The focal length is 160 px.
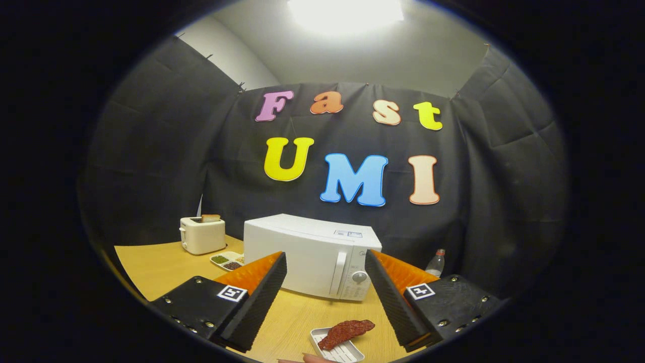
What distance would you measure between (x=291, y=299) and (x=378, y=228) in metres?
0.533

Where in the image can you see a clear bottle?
(436, 262)

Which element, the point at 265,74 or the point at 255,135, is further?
the point at 265,74

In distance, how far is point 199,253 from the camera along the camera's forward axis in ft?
1.552

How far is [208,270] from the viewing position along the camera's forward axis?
1.318ft

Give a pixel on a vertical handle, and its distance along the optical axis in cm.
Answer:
(338,275), 36.3 cm

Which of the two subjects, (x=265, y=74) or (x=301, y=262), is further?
(x=265, y=74)

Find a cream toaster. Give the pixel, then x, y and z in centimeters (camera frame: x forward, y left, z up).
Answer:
[202, 235], at (50.0, 50.4, -21.9)

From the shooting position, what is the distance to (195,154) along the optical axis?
2.667ft

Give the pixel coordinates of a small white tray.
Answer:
(343, 351)

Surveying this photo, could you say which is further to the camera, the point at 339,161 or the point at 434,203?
the point at 339,161

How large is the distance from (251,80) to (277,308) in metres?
2.377

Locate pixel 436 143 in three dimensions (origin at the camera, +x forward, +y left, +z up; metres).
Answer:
(0.765, -0.619, 0.287)

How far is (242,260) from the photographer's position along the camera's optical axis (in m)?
0.552

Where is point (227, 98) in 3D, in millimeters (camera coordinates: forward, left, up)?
(952, 802, 820)

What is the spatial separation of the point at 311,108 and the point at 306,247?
97.4 centimetres

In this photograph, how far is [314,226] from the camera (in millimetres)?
533

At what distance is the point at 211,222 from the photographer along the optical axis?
56.8 cm

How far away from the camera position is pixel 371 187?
795 mm

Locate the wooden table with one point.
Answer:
[151, 264]

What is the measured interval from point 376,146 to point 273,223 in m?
0.672

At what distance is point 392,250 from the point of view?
0.687 m

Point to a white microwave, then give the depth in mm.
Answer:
(307, 254), 390 mm
